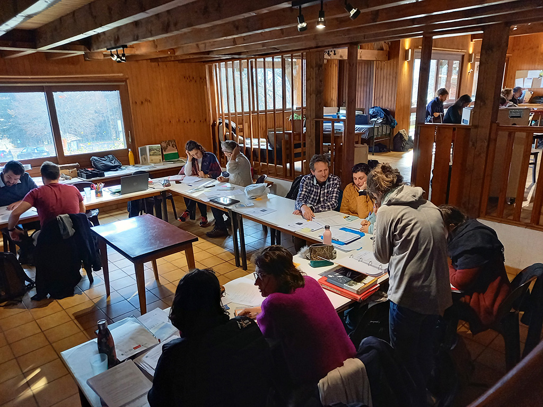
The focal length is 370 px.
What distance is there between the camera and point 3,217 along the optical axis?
3.99 meters

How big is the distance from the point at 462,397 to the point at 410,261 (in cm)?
102

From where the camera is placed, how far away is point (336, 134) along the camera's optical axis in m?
6.53

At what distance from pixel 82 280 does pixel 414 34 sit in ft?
16.1

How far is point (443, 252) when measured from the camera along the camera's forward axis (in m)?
2.04

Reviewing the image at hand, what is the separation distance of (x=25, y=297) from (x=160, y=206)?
80.1 inches

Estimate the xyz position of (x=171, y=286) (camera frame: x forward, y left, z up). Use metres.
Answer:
(4.01, 1.08, -0.89)

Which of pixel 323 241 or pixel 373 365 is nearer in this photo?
pixel 373 365

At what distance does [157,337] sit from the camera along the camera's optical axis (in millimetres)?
2059

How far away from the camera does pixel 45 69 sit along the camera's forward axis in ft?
19.2

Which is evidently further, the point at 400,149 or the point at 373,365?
the point at 400,149

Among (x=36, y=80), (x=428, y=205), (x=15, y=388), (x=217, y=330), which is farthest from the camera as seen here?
(x=36, y=80)

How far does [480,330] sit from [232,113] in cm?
719

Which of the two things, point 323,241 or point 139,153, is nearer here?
point 323,241

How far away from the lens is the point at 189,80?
7.44 meters

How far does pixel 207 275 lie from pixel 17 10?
8.59 feet

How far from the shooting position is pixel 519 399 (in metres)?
0.38

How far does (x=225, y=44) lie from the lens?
5242 mm

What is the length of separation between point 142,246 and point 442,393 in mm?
2453

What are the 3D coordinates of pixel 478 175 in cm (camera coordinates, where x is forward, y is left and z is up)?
(427, -237, 32)

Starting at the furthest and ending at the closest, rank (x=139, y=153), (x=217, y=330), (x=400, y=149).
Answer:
(x=400, y=149) > (x=139, y=153) > (x=217, y=330)

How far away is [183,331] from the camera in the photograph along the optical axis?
1.45 meters

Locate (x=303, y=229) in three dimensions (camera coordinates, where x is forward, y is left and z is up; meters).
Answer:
(3.48, -0.30, -0.24)
